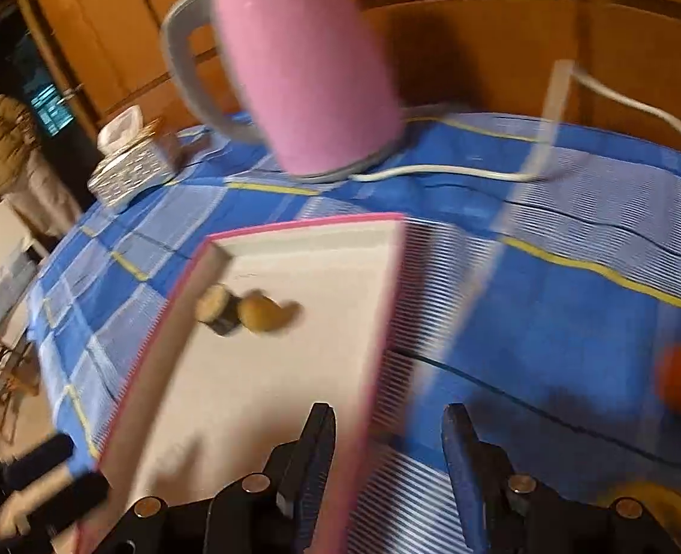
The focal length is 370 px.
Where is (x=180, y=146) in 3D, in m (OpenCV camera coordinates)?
(-0.313, -0.255, 0.636)

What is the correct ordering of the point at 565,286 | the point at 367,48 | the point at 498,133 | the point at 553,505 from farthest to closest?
the point at 498,133
the point at 367,48
the point at 565,286
the point at 553,505

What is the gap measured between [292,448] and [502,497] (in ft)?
0.188

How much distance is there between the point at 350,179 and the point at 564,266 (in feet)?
0.702

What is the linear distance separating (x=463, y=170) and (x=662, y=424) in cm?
24.9

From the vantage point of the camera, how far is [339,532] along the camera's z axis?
0.444 ft

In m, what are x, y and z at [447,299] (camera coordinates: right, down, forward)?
(0.065, 0.013, 0.218)

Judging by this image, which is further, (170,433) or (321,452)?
(170,433)

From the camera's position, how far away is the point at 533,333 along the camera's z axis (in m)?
0.188

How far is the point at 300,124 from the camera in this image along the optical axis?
0.319m

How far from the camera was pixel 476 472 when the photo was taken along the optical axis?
0.071m

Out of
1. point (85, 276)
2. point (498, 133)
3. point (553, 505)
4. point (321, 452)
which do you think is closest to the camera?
point (553, 505)

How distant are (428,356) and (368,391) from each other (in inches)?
1.74

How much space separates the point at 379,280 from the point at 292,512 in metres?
0.191

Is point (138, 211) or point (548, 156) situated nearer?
point (548, 156)

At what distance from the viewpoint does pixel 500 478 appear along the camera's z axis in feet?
0.225

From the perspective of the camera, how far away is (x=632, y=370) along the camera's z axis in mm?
152

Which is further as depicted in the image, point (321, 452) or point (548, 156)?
point (548, 156)

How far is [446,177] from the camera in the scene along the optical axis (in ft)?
0.989

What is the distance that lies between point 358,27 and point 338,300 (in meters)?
0.239

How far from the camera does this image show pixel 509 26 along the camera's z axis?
11.82 inches

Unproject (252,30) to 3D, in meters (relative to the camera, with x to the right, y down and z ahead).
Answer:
(-0.082, -0.212, 0.259)

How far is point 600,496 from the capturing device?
0.391ft
